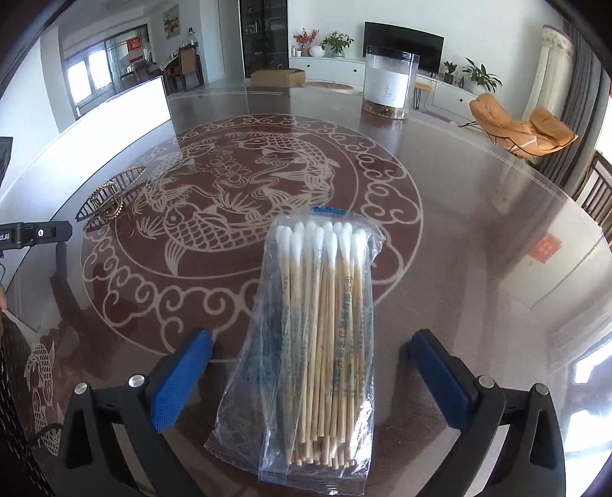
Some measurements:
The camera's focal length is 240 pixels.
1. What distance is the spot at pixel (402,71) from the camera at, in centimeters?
Roughly 24.0 centimeters
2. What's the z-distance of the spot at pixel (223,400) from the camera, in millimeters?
Roughly 92 millimeters
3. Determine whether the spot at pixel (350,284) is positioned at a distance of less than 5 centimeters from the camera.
Nope
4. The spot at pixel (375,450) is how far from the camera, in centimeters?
Roughly 8.0 centimeters
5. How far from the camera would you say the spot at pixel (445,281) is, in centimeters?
Roughly 13.4 centimeters
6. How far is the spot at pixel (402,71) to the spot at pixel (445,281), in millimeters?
Roughly 314 millimeters
